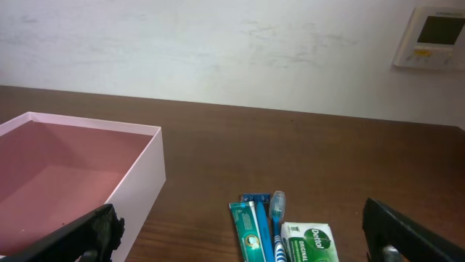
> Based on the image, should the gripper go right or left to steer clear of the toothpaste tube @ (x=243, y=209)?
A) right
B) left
B)
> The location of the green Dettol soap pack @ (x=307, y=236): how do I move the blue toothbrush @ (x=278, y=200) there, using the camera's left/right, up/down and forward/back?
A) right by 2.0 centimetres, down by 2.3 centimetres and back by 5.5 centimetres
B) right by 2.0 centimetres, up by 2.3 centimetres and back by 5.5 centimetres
A)
